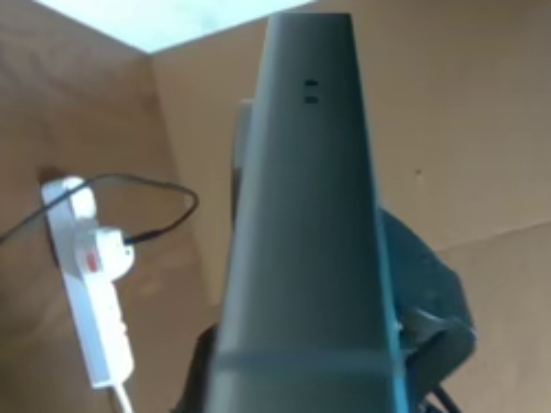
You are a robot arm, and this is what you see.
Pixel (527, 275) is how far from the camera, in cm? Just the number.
102.1
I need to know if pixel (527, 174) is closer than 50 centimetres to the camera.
No
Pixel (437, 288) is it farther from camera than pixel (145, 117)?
No
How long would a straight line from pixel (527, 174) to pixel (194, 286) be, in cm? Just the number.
51.8
